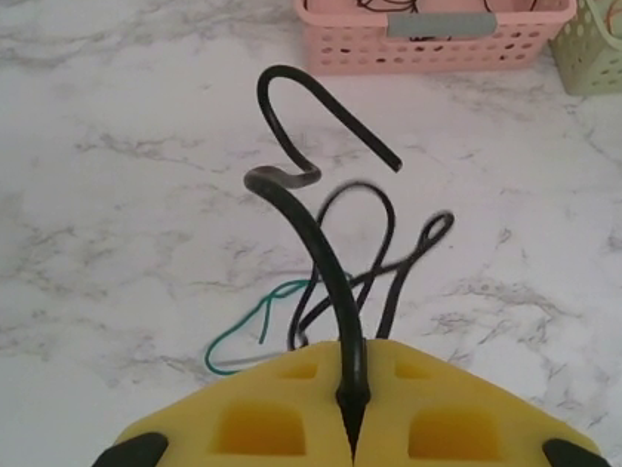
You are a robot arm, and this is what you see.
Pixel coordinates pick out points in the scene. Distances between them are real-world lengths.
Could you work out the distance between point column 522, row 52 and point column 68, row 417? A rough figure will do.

Approximately 42 cm.

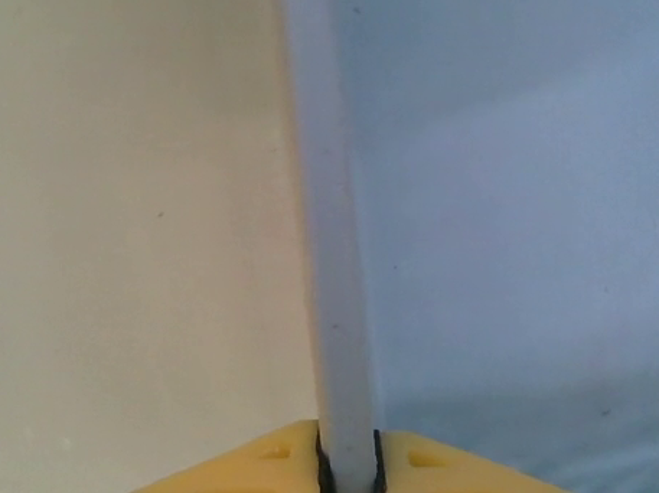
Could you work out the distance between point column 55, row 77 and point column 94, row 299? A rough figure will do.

Approximately 6 cm.

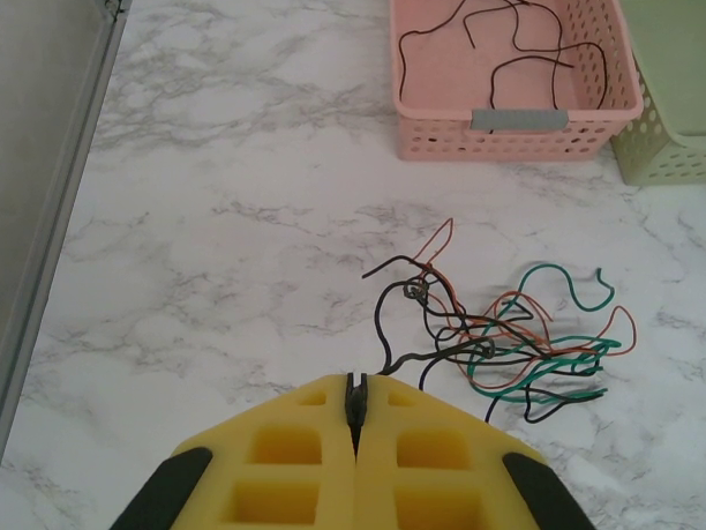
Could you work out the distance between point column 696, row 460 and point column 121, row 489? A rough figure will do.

Approximately 44 cm.

